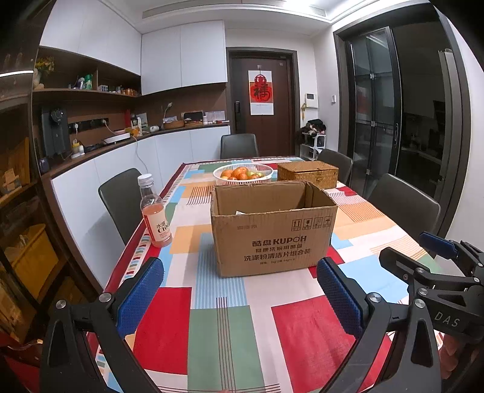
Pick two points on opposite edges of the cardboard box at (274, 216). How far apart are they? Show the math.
Real size ≈ 20.7 cm
Edges: (272, 181), (278, 272)
Size in pixels = sqrt((278 - 272)^2 + (272 - 181)^2) = 91 px
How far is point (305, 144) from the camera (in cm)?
227.7
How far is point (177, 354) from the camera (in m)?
0.214
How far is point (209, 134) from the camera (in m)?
1.992
